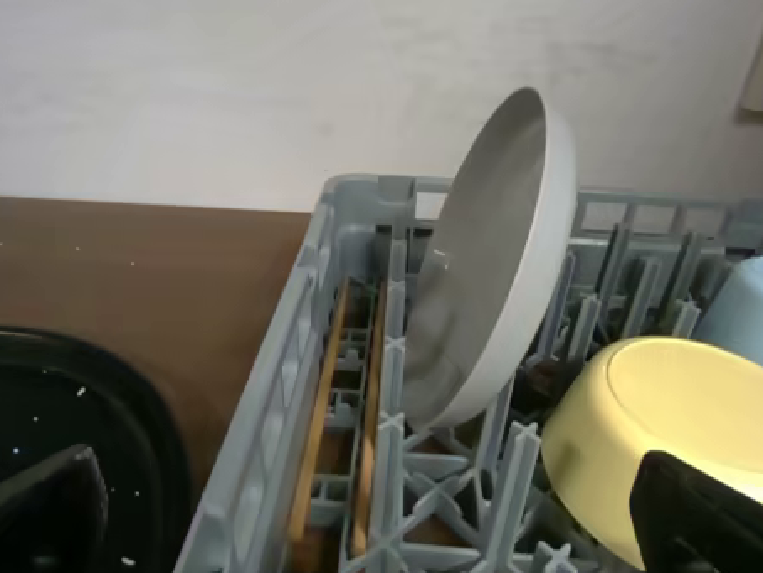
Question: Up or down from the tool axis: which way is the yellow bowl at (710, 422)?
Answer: Down.

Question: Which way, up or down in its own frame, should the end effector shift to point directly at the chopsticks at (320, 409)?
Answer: Down.

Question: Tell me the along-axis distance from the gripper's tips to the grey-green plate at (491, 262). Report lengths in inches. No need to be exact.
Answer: 8 in.

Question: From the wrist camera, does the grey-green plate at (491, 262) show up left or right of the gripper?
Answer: Right.

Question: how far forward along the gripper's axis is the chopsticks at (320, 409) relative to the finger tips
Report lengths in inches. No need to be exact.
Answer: 8 in.

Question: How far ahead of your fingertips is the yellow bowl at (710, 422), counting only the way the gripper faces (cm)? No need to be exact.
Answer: 10 cm.

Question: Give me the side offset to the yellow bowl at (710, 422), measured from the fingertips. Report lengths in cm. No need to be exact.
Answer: 14 cm to the right.

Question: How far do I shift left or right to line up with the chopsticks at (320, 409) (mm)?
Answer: 25 mm to the left.

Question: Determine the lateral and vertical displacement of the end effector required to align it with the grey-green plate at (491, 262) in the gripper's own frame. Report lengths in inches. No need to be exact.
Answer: 3 in to the right / 2 in down.

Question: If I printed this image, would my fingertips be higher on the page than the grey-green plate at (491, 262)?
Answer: No.

